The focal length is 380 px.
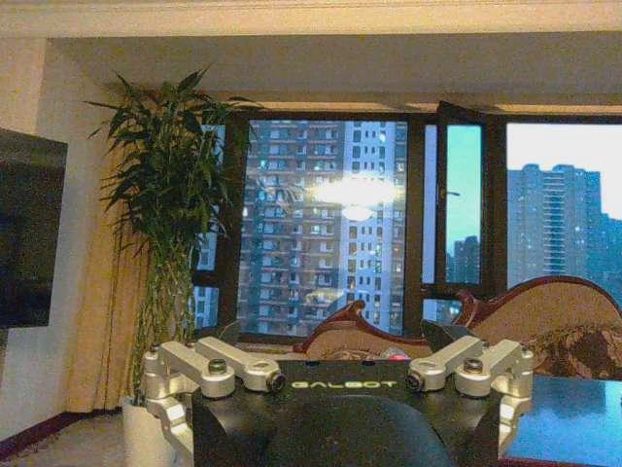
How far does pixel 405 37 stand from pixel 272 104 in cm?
124.1

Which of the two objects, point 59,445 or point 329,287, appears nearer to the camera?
point 59,445

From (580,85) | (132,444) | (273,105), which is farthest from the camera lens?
(273,105)

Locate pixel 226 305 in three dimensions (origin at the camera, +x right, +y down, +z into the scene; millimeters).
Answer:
(-624, 506, 2842)

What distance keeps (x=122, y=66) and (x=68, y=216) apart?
3.101 ft

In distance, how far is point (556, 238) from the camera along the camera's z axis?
2.70 meters

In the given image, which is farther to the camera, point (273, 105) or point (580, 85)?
point (273, 105)

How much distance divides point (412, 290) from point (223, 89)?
1.90 m

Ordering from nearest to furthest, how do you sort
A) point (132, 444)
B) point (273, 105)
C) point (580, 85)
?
1. point (132, 444)
2. point (580, 85)
3. point (273, 105)

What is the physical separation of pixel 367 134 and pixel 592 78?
1389 millimetres

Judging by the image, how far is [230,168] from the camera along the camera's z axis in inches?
110.40

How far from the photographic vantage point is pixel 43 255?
180.9cm

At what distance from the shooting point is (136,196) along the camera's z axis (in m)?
1.96

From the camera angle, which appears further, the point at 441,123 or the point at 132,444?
the point at 441,123

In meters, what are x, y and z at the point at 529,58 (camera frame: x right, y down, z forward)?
(1.160, -0.950, 2.019)

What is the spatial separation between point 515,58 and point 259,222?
1.90m

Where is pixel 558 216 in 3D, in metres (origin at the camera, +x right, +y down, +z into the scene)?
(1.769, -0.152, 2.715)

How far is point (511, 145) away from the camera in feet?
9.09

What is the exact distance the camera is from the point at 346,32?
6.147 feet

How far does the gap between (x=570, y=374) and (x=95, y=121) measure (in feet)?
9.53

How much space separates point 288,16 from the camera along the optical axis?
6.238 ft

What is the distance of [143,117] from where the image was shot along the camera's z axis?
203.0 centimetres

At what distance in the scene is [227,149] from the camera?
2878 mm
